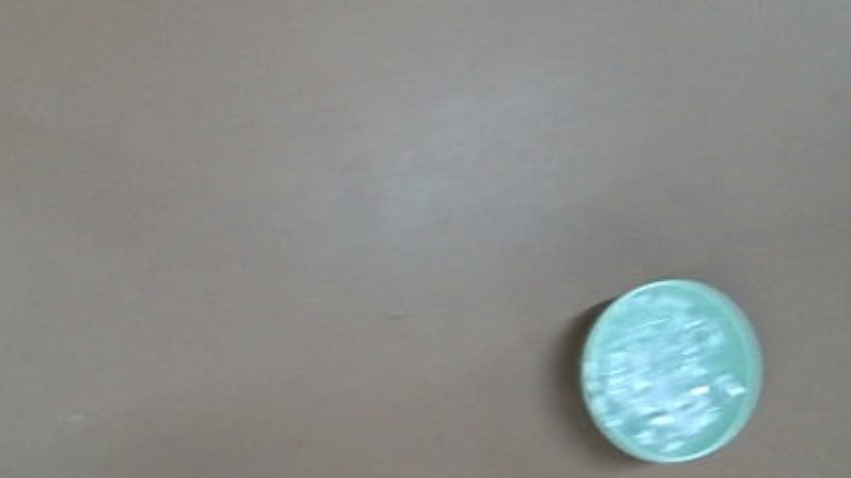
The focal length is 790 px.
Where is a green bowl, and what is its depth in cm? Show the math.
Position in the image: (673, 353)
Opposite edges: (671, 280), (671, 460)
Size in pixels = 460 - 280 = 180 px
Actual size ~ 13.5 cm
Depth = focal length * actual size / size in pixels = 790 * 13.5 / 180 = 59.2 cm
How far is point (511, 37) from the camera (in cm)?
63.2
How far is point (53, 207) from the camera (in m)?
0.585
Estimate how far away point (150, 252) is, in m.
0.591
